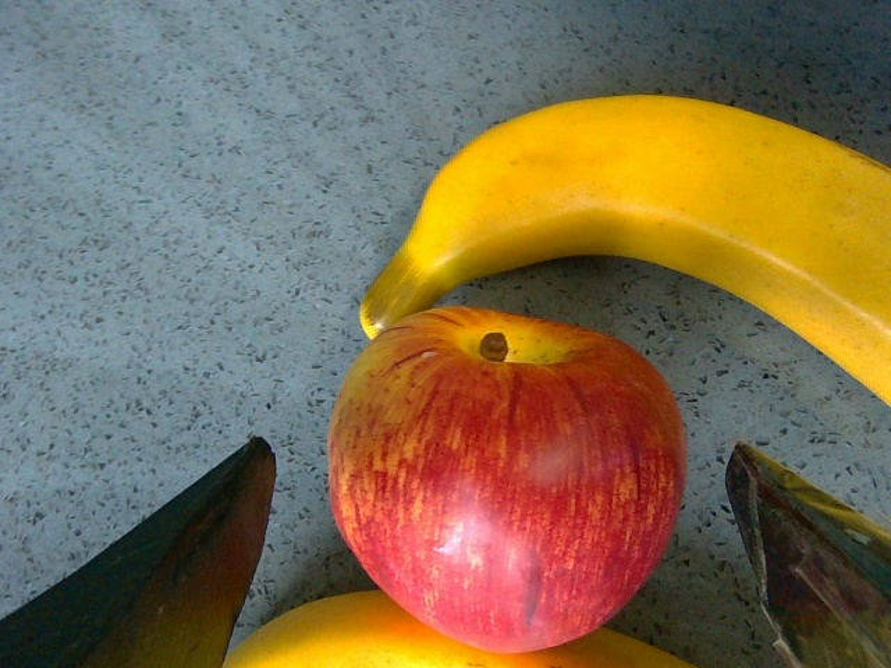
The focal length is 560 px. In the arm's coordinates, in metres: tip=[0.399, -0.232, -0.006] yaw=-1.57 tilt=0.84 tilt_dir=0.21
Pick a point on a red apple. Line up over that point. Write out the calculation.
Red apple: at (508, 448)
Going straight down, the gripper lands at: (493, 459)
Offset right in the image ≈ 0.003 m
Offset up in the image ≈ 0.001 m
Image right, in the arm's axes = (cos(yaw), sin(yaw)) = (cos(-1.57), sin(-1.57)) = (0.001, -1.000)
Image up, in the arm's axes = (-sin(yaw), cos(yaw)) = (1.000, 0.001)
Move = offset right × image right + offset up × image up = 0.003 × (0.001, -1.000) + 0.001 × (1.000, 0.001) = (0.001, -0.003) m
New position = tip + move = (0.399, -0.232) + (0.001, -0.003) = (0.400, -0.235) m
Length of the move = √(0.001² + (-0.003)²) = 0.003 m
Lined up before moving (within 0.02 m)? 0.003 < 0.02, so yes
